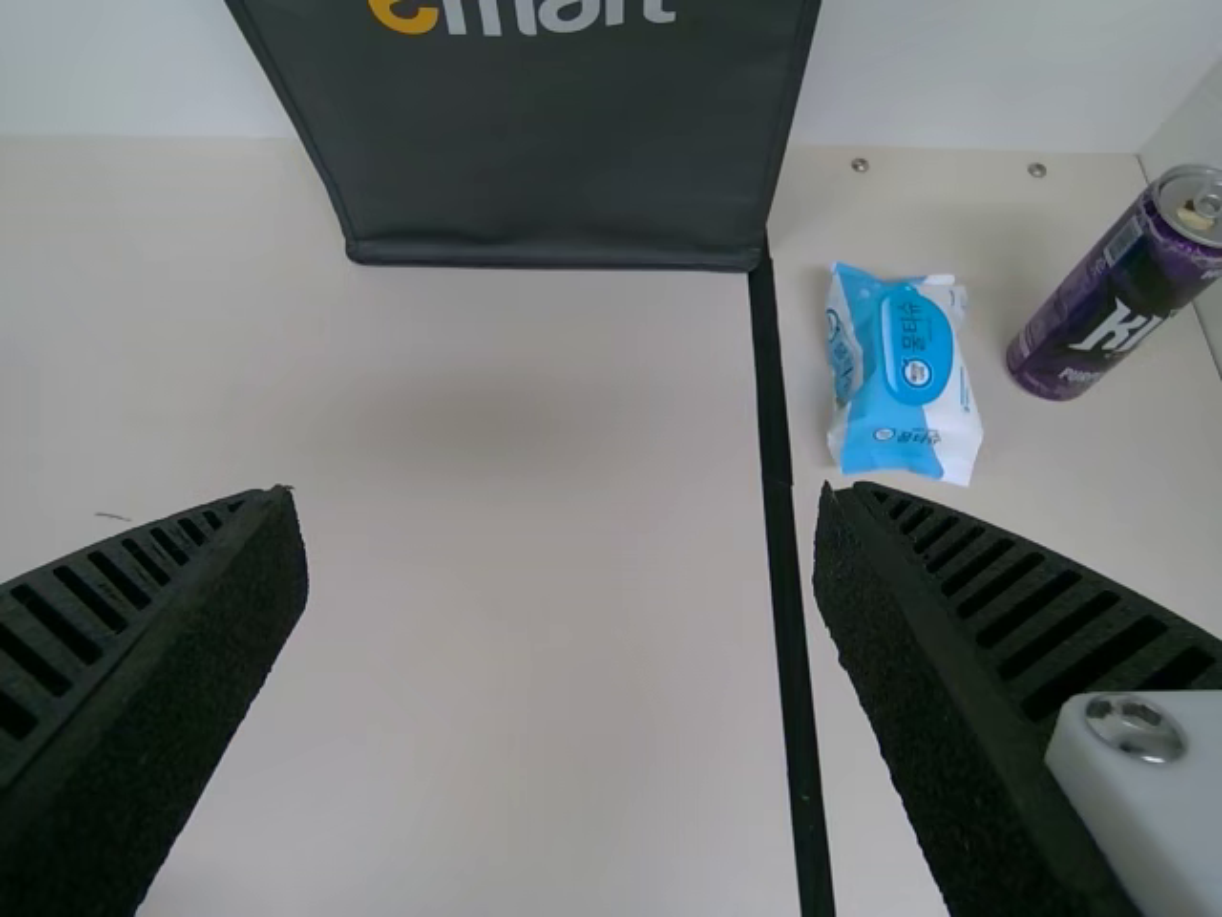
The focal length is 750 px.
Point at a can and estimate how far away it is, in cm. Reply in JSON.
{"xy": [1108, 295], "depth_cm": 41.1}
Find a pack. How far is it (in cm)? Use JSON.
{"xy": [898, 392], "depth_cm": 43.5}
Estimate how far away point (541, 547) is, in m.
0.447
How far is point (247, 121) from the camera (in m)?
0.572
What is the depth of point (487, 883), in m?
0.372
